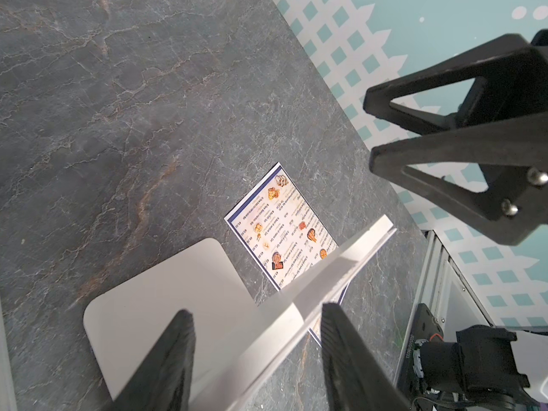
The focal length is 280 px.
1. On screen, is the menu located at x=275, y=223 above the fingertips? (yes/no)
Yes.
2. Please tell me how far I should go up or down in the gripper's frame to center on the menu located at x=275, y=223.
16.7 cm down.
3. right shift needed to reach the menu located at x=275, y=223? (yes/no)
Yes.
